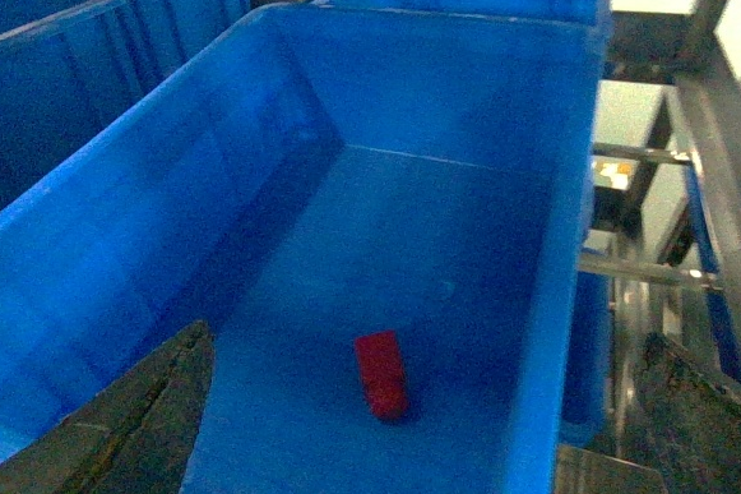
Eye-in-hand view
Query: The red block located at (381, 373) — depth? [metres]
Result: approximately 0.357 metres
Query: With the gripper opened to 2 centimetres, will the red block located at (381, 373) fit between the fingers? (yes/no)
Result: no
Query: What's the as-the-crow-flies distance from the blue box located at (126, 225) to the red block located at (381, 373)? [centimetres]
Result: approximately 22.1 centimetres
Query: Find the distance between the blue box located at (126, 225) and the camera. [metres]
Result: approximately 0.385 metres
